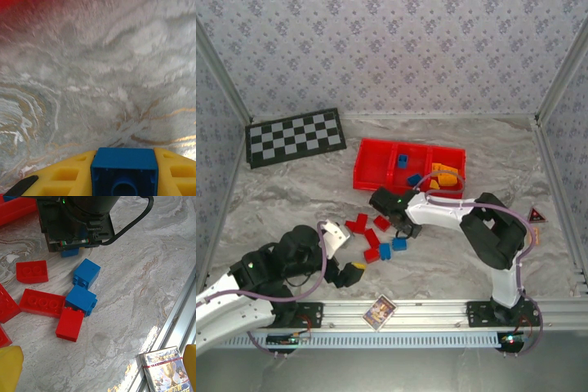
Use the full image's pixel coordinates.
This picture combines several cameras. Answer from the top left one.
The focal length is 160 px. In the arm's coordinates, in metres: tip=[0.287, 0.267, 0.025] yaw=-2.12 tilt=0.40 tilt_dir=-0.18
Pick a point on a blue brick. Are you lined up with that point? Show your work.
Blue brick: at (124, 171)
Where the gripper would land: (124, 158)
Gap right in the picture ~ 0.004 m
Gap up in the picture ~ 0.003 m
Picture right, in the arm's axes = (cos(yaw), sin(yaw)) = (cos(-2.12), sin(-2.12)) = (-0.522, -0.853)
Picture up, in the arm's axes = (-sin(yaw), cos(yaw)) = (0.853, -0.522)
Move = gap right * picture right + gap up * picture up = 0.004 * (-0.522, -0.853) + 0.003 * (0.853, -0.522) = (0.000, -0.005) m
Goal = tip + move = (0.287, 0.267) + (0.000, -0.005) = (0.287, 0.262) m
Length of the move = sqrt(0.000**2 + (-0.005)**2) = 0.005 m
Lined up (within 0.02 m)? 0.005 < 0.02, so yes
